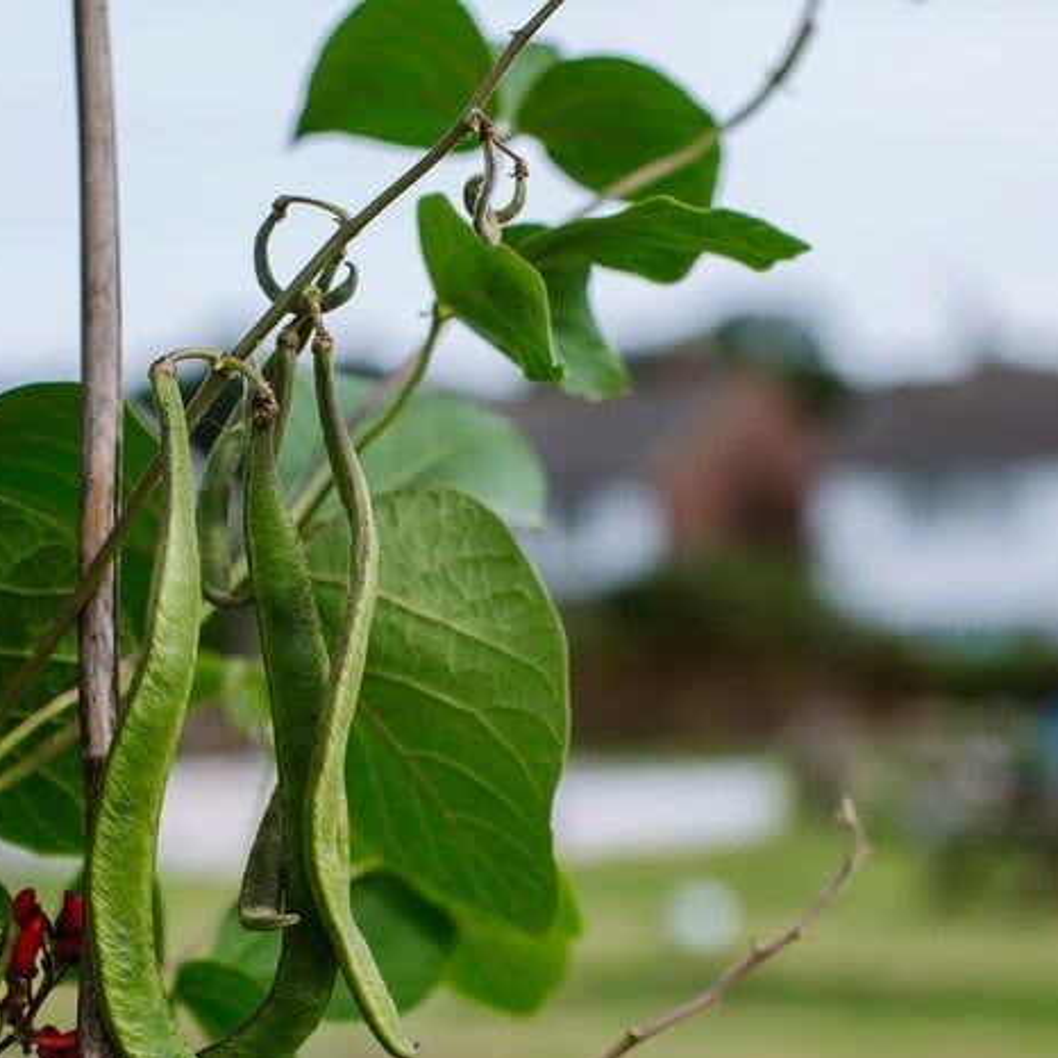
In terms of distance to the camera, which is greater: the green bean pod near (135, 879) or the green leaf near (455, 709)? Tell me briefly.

The green leaf, by depth.

